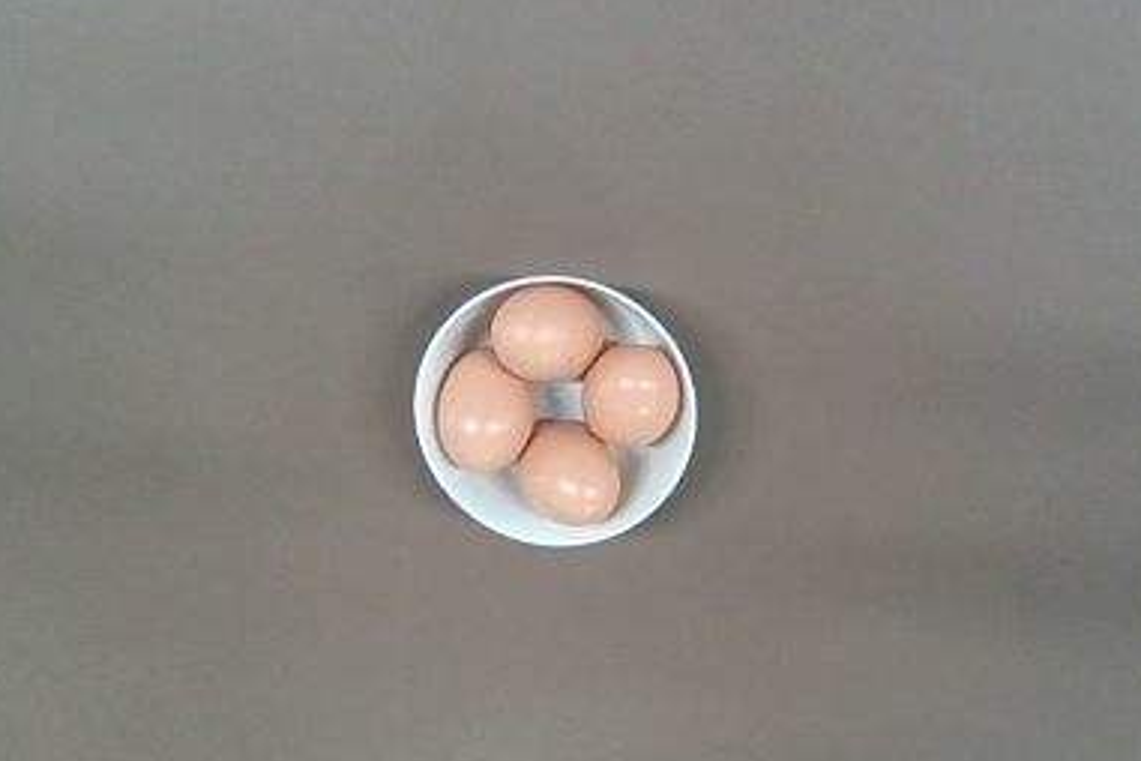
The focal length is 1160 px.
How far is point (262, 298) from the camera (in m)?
0.527
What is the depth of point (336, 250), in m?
0.517
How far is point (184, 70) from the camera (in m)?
0.495
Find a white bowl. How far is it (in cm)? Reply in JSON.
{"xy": [489, 495], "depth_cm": 50.5}
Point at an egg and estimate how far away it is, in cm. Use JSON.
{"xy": [549, 328], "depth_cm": 46.9}
